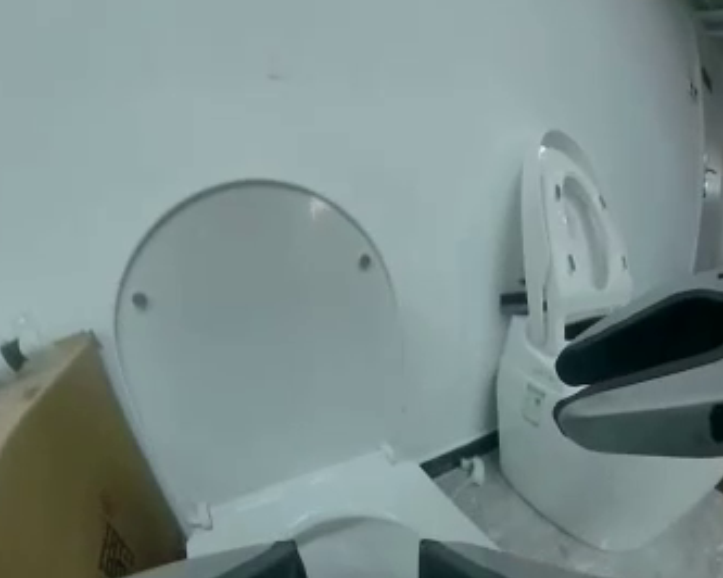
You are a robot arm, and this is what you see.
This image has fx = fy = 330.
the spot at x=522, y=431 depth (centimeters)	77
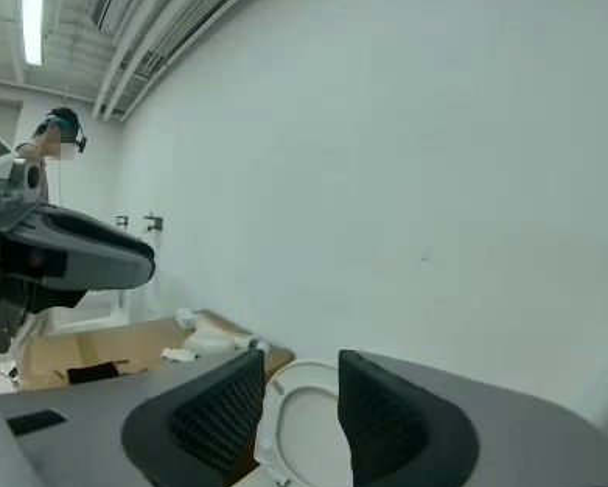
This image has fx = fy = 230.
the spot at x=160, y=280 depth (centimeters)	158
